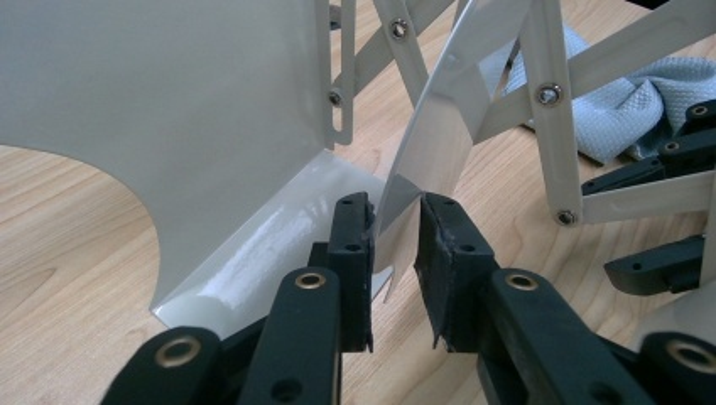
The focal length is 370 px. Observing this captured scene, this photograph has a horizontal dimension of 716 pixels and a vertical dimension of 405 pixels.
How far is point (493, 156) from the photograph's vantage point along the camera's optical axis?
0.806 feet

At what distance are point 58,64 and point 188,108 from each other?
46mm

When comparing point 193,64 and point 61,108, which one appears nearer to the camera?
point 61,108

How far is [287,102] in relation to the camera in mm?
192

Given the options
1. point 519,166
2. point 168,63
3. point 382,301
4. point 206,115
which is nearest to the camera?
point 168,63

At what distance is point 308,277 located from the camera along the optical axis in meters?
0.072

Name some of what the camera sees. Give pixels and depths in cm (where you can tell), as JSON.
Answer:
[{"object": "crossing slats", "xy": [554, 108]}, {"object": "big curved divider", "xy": [169, 108], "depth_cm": 13.9}]

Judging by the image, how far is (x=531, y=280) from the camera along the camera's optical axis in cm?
6.9

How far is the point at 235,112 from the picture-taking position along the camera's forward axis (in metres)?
0.167

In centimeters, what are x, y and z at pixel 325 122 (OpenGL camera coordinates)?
(-1.9, 4.9, -22.5)

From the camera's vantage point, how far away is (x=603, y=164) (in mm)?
243

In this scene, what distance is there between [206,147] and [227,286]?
7.2cm

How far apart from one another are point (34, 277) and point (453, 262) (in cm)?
21.8

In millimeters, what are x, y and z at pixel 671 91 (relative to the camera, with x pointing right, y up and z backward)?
(204, 72, -235)

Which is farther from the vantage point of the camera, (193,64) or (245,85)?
(245,85)

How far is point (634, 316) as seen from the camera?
18.5cm

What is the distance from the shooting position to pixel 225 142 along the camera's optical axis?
17.0cm

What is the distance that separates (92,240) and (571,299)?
260mm
